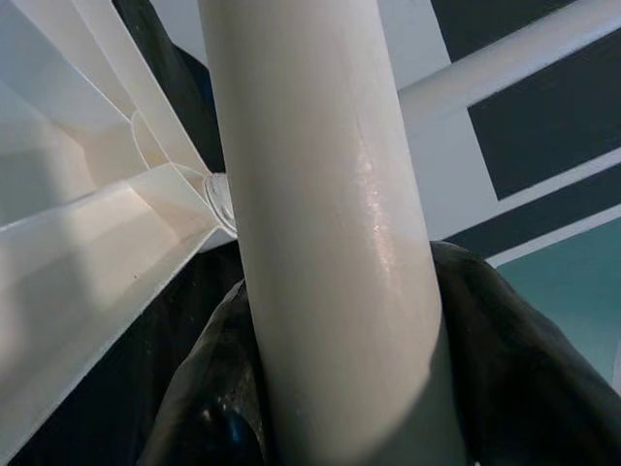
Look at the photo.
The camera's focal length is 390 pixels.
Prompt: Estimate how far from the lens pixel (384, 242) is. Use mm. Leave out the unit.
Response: 62

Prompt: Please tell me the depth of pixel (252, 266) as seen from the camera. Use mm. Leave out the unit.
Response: 67

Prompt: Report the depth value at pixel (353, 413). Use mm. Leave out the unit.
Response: 59

